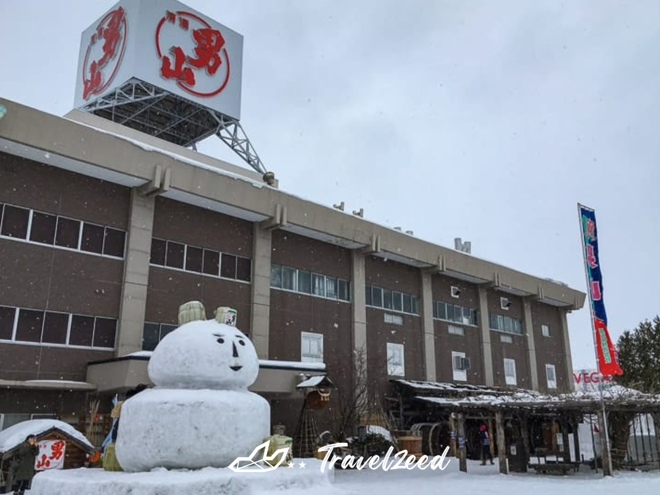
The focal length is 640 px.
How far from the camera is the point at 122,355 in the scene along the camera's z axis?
21853 millimetres

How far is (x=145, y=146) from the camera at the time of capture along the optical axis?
2332 centimetres

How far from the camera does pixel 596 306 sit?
2445cm

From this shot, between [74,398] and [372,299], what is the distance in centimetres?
1572

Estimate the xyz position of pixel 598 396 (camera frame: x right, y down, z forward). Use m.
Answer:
(8.66, 4.80, 20.36)

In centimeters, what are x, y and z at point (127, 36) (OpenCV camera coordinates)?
(-990, -1034, 3124)

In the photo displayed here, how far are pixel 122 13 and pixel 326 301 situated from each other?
60.0ft

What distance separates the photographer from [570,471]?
78.1 feet

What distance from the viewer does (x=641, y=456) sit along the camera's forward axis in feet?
103

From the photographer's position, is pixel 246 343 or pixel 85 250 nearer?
pixel 246 343

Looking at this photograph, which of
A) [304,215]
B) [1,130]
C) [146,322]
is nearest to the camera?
[1,130]

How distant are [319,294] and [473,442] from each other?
11456 mm

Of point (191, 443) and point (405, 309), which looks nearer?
point (191, 443)

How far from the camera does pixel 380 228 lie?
3231cm

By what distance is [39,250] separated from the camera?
69.4 feet

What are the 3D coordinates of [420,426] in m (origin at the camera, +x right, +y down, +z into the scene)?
(4.43, 8.72, 30.88)

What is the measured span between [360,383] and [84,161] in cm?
1552

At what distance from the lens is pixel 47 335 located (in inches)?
823

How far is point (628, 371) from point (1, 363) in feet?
146

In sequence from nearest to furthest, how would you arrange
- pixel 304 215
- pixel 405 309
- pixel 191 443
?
1. pixel 191 443
2. pixel 304 215
3. pixel 405 309

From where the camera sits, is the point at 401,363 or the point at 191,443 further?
the point at 401,363

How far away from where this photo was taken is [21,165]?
21.3m

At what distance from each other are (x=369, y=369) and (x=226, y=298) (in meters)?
8.78
